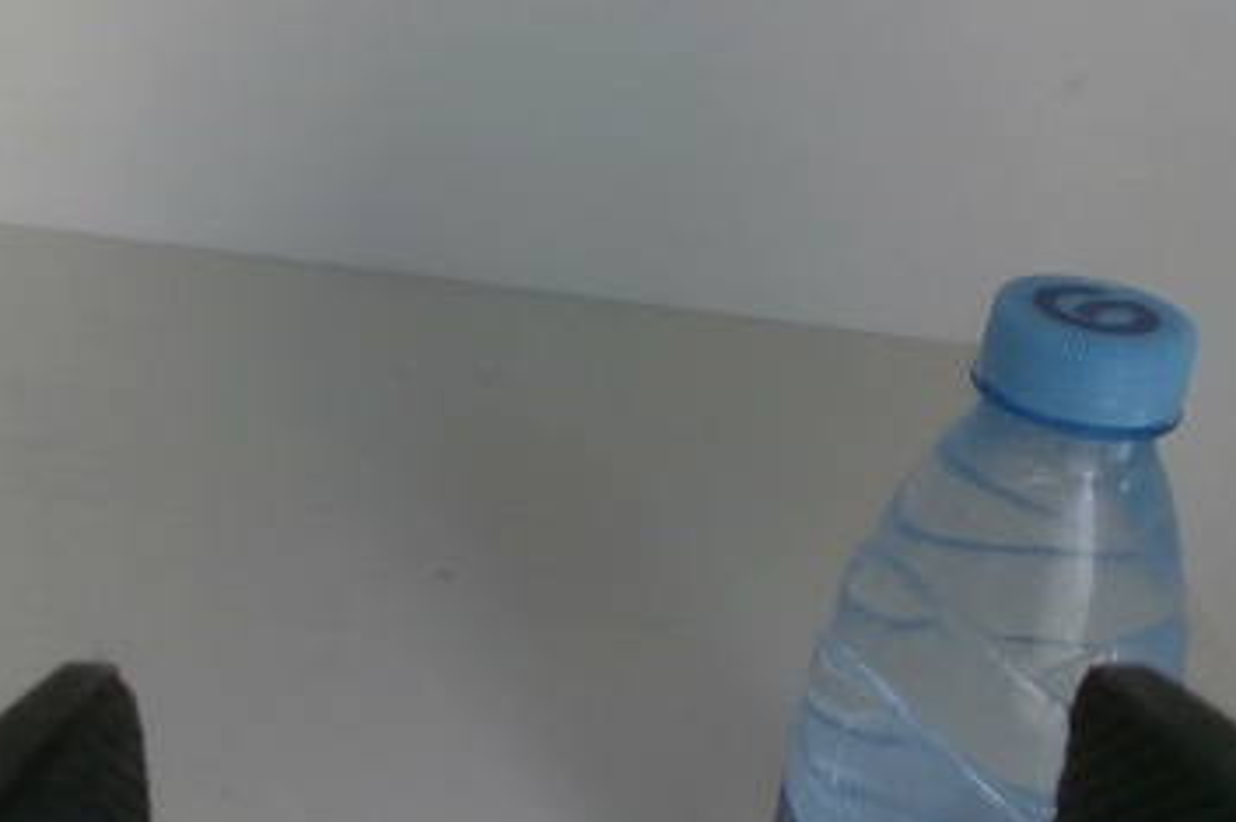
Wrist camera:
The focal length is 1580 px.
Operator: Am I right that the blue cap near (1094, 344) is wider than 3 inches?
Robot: No.
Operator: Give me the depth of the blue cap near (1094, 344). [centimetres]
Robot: About 23.4 centimetres from the camera.
